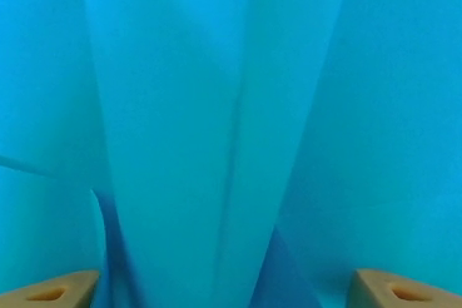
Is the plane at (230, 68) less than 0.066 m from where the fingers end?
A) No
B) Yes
B
